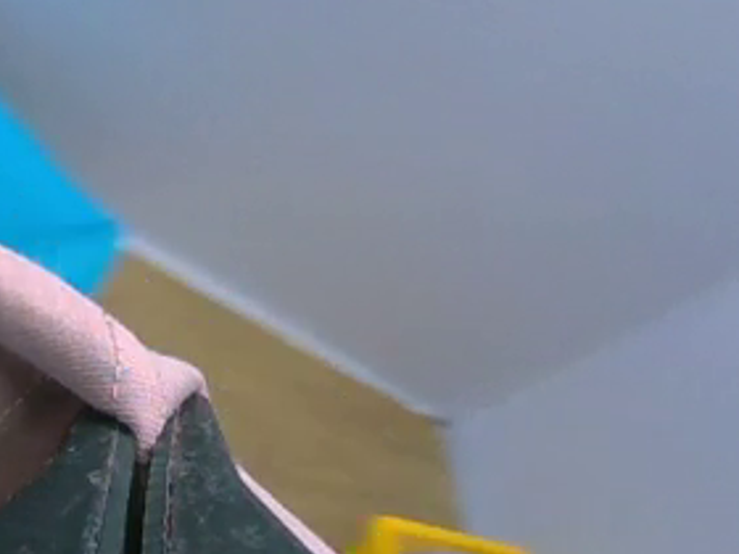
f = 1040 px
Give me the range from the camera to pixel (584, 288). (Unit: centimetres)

103.7 cm

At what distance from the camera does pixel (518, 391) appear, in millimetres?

1140 mm

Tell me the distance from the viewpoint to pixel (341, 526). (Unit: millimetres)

891 mm

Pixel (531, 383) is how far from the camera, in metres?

1.131 m

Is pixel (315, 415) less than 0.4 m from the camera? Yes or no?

No

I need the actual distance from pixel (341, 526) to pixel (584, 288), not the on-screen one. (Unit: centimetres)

33.7 cm

